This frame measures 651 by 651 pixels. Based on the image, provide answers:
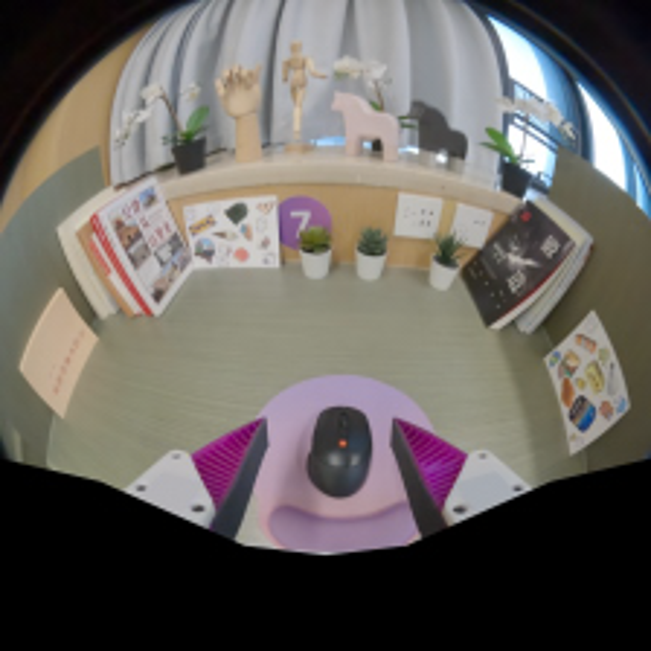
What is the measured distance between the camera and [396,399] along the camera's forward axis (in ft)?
1.026

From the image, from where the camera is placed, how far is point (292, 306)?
43.7cm

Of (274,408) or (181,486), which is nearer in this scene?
(181,486)

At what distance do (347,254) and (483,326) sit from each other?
0.309m

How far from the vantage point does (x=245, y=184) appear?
0.408 m

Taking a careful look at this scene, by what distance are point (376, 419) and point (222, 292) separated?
36.5 cm

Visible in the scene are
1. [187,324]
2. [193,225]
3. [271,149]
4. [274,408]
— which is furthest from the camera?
[271,149]

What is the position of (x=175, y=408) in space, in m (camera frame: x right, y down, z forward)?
(-0.211, 0.118, 0.298)

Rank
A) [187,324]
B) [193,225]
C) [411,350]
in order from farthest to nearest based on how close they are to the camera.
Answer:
1. [193,225]
2. [187,324]
3. [411,350]

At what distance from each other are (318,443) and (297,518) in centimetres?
8.9

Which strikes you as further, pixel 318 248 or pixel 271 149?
pixel 271 149

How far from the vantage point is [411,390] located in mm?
325

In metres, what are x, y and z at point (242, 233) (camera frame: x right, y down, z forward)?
(-0.168, -0.183, 0.473)

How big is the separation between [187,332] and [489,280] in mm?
573

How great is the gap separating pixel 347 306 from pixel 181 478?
1.266 feet

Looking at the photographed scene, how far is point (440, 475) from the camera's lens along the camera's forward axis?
0.085 metres

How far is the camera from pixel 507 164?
350 millimetres

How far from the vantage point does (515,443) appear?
0.826ft

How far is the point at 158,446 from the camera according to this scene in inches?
10.04

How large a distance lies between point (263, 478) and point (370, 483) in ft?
0.394

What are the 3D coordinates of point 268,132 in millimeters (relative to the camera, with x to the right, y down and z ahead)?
(-177, -597, 604)

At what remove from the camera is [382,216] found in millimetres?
445

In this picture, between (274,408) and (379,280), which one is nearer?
(274,408)
